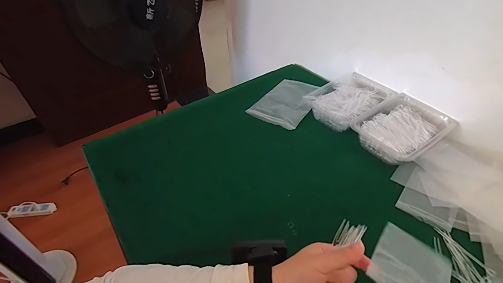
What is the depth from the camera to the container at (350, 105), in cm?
63.8
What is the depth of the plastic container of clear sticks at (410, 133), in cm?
56.6
